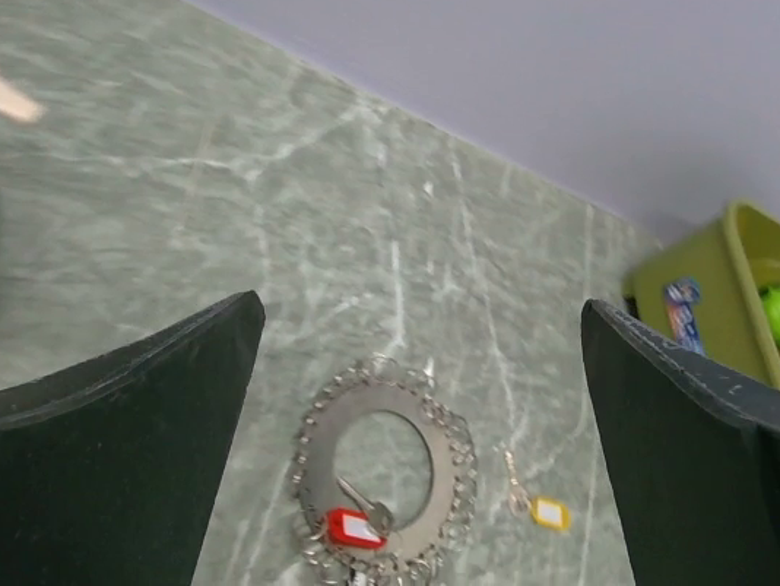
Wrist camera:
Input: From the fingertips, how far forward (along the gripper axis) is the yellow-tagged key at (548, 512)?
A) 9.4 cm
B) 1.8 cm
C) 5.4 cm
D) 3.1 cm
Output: C
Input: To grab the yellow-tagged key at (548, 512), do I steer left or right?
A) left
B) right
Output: B
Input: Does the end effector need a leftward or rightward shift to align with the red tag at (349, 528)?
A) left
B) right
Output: A
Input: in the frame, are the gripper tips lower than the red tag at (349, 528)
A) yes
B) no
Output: B
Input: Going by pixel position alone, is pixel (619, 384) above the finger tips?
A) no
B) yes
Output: A
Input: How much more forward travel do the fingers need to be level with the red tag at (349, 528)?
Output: 1.2 cm.
